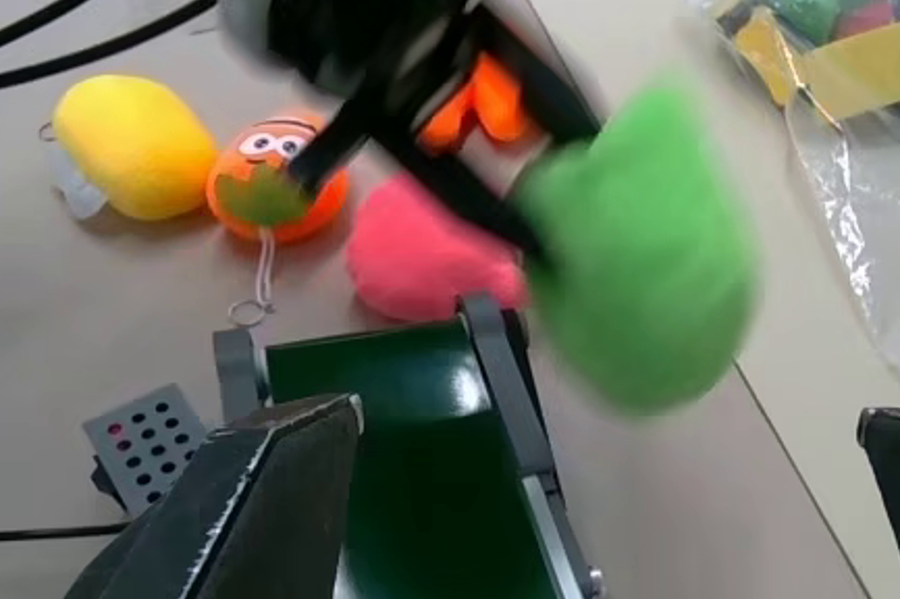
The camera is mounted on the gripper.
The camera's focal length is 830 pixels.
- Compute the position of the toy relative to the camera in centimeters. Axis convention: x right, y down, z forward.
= -21.2, -11.8, 41.8
